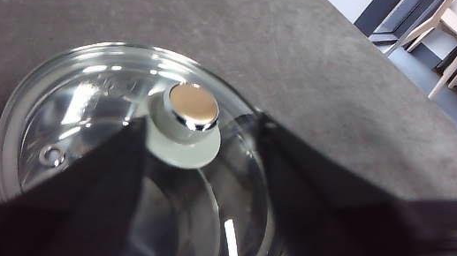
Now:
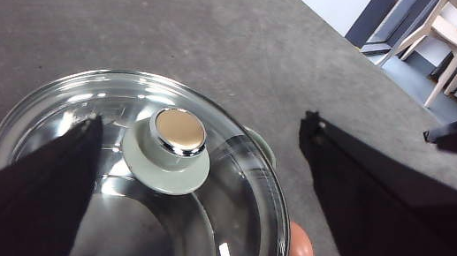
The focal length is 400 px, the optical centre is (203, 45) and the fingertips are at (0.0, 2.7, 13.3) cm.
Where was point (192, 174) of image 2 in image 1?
[203, 149]
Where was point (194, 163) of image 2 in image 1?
[206, 138]
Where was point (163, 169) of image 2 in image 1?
[175, 143]
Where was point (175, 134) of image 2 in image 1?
[188, 108]
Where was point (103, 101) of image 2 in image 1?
[117, 74]
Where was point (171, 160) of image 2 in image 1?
[183, 133]
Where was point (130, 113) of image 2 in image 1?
[141, 88]
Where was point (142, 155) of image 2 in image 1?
[155, 128]
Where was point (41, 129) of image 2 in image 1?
[54, 97]
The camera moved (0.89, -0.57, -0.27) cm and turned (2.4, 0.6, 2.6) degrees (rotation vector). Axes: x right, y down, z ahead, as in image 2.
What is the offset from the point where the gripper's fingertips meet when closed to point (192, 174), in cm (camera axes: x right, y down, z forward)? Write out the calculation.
Same point in image 1: (203, 149)
Lens distortion: small
With the camera's turn undone = (203, 149) rotated by (-2.4, -0.6, -2.6) degrees = (204, 167)
Parallax in x = 204 − 192 = 12 px
Pixels from centre = 204 − 203 = 1 px
Depth = (focal length × move right − pixels from centre × move ahead) ÷ parallax = (400 × 0.89 − 1 × (-0.27)) ÷ 12 = (356 − (-0.27)) ÷ 12 = 356.27 ÷ 12 = 29.7 cm
Right of the camera = (x − centre x) × depth ÷ focal length = (192 − 203) × 29.7 ÷ 400 = -0.8 cm
Down from the camera = (y − centre y) × depth ÷ focal length = (174 − 45) × 29.7 ÷ 400 = 9.6 cm
From the fingertips = (right, down, depth) − fingertips = (-0.8, 9.6, 29.7) − (0.0, 2.7, 13.3) = (-0.8, 6.9, 16.4) cm
If I closed now, would that point be between the fingertips? no
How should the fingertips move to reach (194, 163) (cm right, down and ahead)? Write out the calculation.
Same point in image 1: (206, 138)
Lens distortion: small
With the camera's turn undone = (206, 138) rotated by (-2.4, -0.6, -2.6) degrees = (206, 156)
Parallax in x = 206 − 194 = 12 px
Pixels from centre = 206 − 203 = 3 px
Depth = (focal length × move right − pixels from centre × move ahead) ÷ parallax = (400 × 0.89 − 3 × (-0.27)) ÷ 12 = (356 − (-0.81)) ÷ 12 = 356.81 ÷ 12 = 29.7 cm
Right of the camera = (x − centre x) × depth ÷ focal length = (194 − 203) × 29.7 ÷ 400 = -0.7 cm
Down from the camera = (y − centre y) × depth ÷ focal length = (163 − 45) × 29.7 ÷ 400 = 8.8 cm
From the fingertips = (right, down, depth) − fingertips = (-0.7, 8.8, 29.7) − (0.0, 2.7, 13.3) = (-0.7, 6.1, 16.4) cm
If I closed now, would that point be between the fingertips? no
